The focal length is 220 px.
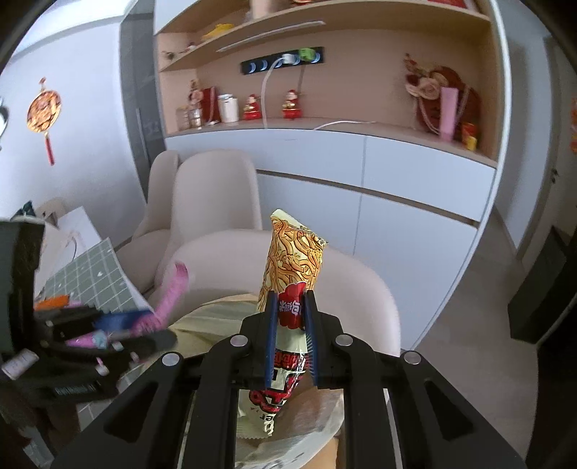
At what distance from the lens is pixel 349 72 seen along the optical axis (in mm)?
707

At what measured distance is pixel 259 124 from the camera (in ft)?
2.555

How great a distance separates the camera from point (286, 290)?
11.8cm

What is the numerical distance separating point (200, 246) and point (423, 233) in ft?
2.145

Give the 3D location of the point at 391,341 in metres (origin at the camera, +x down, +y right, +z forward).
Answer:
(0.120, 0.124, 0.231)

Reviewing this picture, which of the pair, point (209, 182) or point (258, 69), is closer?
point (209, 182)

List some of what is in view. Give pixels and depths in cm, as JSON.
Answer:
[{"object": "white cabinet", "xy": [396, 188], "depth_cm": 61.8}]

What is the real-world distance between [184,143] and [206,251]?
108.5 centimetres

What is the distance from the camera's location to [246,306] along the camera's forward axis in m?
0.277

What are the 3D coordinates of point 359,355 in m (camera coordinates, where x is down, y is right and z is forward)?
(0.040, 0.024, 0.069)

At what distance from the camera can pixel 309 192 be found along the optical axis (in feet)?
2.665

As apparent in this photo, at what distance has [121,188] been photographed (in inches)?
65.64

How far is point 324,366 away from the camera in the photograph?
0.068 meters

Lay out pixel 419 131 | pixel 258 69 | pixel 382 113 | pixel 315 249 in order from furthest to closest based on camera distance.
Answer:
1. pixel 258 69
2. pixel 382 113
3. pixel 419 131
4. pixel 315 249

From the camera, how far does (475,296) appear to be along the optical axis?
1135 millimetres

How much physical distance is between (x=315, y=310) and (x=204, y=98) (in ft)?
4.979

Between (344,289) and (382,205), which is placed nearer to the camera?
(344,289)

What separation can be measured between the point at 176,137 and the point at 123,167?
1056 mm
